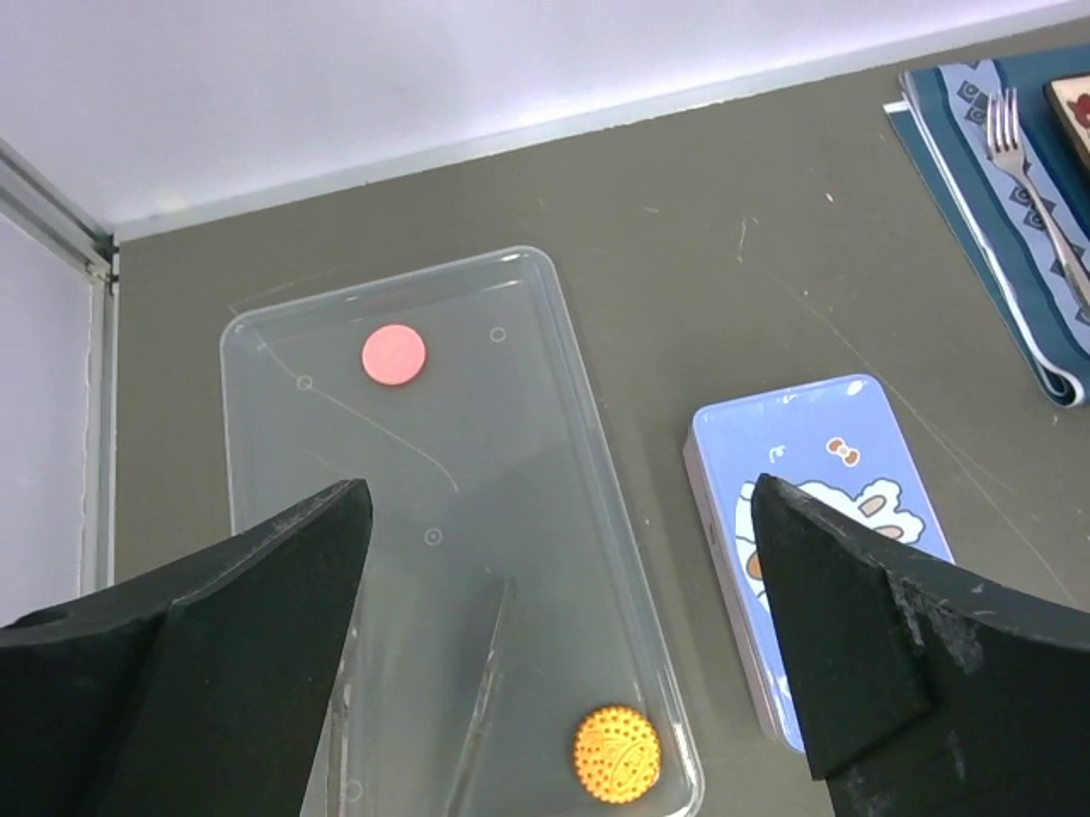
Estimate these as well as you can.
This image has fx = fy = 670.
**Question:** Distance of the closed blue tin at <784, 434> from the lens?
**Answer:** It's roughly 38.7 cm from the lens.

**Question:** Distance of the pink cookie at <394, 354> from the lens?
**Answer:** It's roughly 47.4 cm from the lens.

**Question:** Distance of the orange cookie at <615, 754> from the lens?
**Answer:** It's roughly 36.3 cm from the lens.

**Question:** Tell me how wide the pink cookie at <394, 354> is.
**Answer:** My estimate is 4.7 cm.

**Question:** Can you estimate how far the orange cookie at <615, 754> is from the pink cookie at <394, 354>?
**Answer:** 29.4 cm

